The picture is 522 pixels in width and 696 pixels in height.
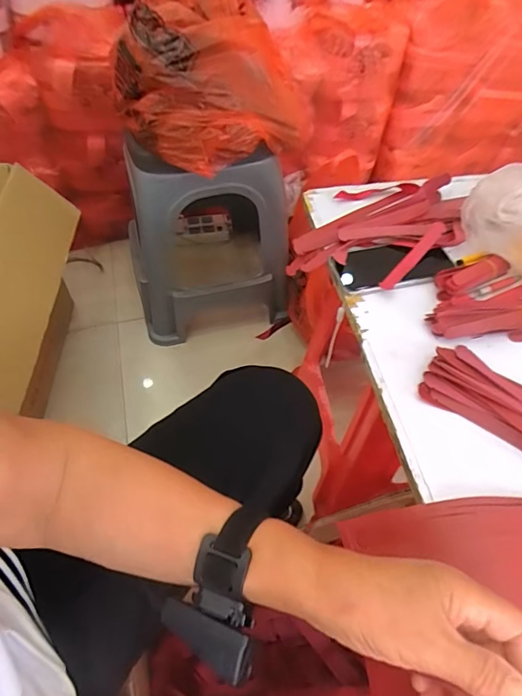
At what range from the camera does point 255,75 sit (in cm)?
75.1

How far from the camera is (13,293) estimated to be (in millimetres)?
827

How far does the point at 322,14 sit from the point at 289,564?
1.136m

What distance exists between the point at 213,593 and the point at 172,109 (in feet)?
2.352

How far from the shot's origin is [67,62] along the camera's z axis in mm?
939

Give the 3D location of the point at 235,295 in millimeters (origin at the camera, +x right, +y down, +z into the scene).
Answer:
(-61, -125, 1062)

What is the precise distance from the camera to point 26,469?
30.1cm

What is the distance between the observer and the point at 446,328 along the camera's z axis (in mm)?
532

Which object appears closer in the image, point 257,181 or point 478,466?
point 478,466

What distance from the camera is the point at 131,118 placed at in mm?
769

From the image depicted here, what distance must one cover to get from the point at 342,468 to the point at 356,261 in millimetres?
341

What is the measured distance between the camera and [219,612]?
30.2 centimetres

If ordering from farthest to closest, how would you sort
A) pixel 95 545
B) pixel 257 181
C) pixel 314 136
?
pixel 314 136 → pixel 257 181 → pixel 95 545

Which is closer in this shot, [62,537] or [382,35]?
[62,537]

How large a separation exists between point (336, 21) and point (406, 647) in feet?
3.900

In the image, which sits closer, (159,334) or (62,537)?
(62,537)

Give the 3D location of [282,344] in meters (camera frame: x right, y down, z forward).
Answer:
(0.056, -0.008, 1.147)

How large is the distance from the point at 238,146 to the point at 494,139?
104.8 cm

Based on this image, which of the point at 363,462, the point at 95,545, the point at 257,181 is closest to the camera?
the point at 95,545

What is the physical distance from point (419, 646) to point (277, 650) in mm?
497

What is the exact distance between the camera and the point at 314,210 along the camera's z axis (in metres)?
0.697

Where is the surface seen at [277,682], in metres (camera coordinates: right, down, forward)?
(0.024, 0.482, 0.644)

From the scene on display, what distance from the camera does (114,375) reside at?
1143 millimetres
